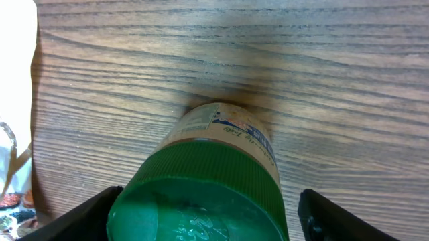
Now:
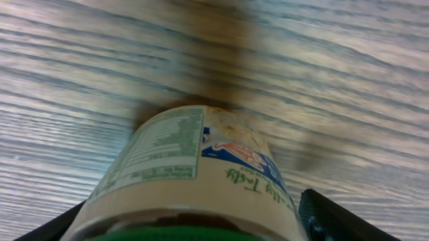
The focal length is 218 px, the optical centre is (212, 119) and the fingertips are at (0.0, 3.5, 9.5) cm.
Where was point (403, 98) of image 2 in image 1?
[365, 87]
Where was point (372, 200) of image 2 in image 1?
[363, 172]
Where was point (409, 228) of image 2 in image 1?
[406, 199]
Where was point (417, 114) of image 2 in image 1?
[380, 98]
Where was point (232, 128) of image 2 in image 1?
[235, 113]
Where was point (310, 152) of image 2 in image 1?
[300, 133]
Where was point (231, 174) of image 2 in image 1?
[226, 129]
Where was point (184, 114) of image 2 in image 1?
[207, 107]
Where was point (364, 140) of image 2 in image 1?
[343, 121]
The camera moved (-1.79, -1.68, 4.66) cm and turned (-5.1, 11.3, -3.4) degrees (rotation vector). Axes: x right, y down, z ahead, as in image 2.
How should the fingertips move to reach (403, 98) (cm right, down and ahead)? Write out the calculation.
Same point in image 1: (365, 87)
Lens distortion: small
Without the rotation = (365, 87) rotated by (5.1, -11.3, 3.4) degrees = (312, 79)
Shift in x = 312 − 403 = -91 px
Pixels from centre = 312 − 212 = 100 px
Depth = (focal length × move right − pixels from centre × move ahead) / shift = (218 × (-1.79) − 100 × 4.66) / (-91) = (-390.22 − 466) / (-91) = -856.22 / (-91) = 9.4 cm
Right of the camera ≈ 8.4 cm
Down from the camera ≈ -0.9 cm
From the fingertips = (right, down, depth) − fingertips = (8.4, -0.9, 9.4) − (0.0, 3.5, 9.5) = (8.4, -4.4, -0.1) cm
Between the fingers? no
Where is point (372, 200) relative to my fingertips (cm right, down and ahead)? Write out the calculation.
Same point in image 1: (363, 172)
Lens distortion: small
Without the rotation = (363, 172) rotated by (5.1, -11.3, 3.4) degrees = (302, 154)
Shift in x = 302 − 372 = -70 px
Pixels from centre = 302 − 212 = 90 px
Depth = (focal length × move right − pixels from centre × move ahead) / shift = (218 × (-1.79) − 90 × 4.66) / (-70) = (-390.22 − 419.4) / (-70) = -809.62 / (-70) = 11.6 cm
Right of the camera = (x − centre x) × depth / focal length = (372 − 212) × 11.6 / 218 = 8.5 cm
Down from the camera = (y − centre y) × depth / focal length = (200 − 119) × 11.6 / 218 = 4.3 cm
From the fingertips = (right, down, depth) − fingertips = (8.5, 4.3, 11.6) − (0.0, 3.5, 9.5) = (8.5, 0.8, 2.1) cm
Between the fingers? no
